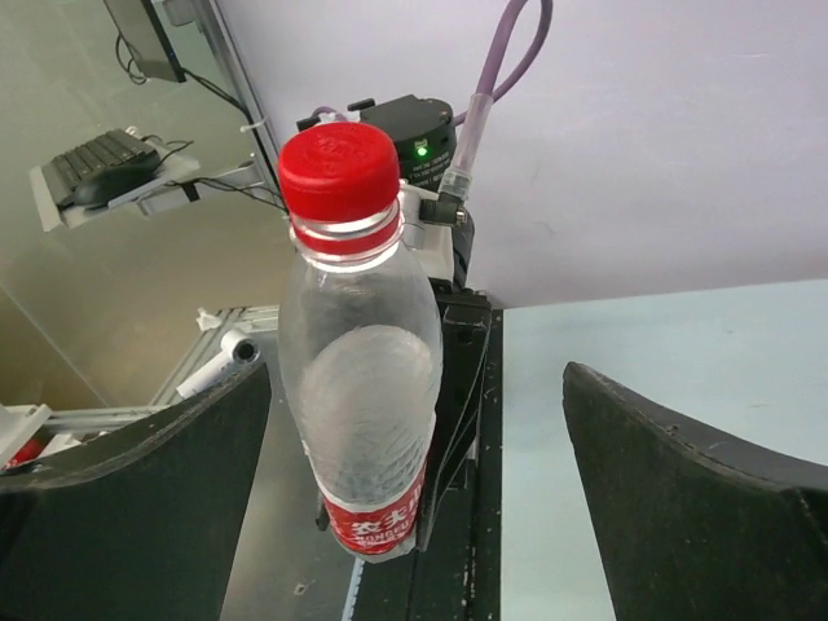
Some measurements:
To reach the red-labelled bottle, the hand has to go left.
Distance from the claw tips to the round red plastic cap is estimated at 61 millimeters.
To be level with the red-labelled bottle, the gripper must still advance 15 millimeters.
